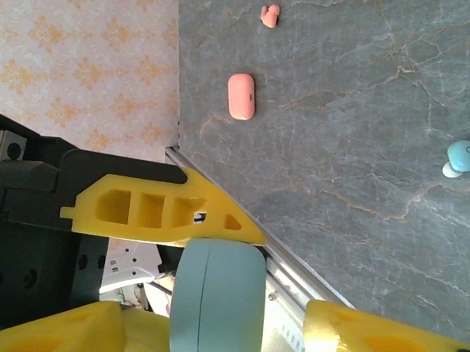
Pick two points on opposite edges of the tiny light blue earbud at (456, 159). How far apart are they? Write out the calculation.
Actual size ≈ 2.5 cm
Endpoints: (456, 142), (456, 176)
Size in the image = 176 - 142 = 34 px
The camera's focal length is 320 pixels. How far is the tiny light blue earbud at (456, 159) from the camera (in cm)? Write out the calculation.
Depth = focal length * actual size / size in the image = 320 * 2.5 / 34 = 23.5 cm
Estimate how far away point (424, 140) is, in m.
0.247
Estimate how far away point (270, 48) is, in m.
0.378
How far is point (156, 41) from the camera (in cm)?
66.3
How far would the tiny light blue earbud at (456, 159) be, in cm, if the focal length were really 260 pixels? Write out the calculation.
Depth = focal length * actual size / size in the image = 260 * 2.5 / 34 = 19.1 cm
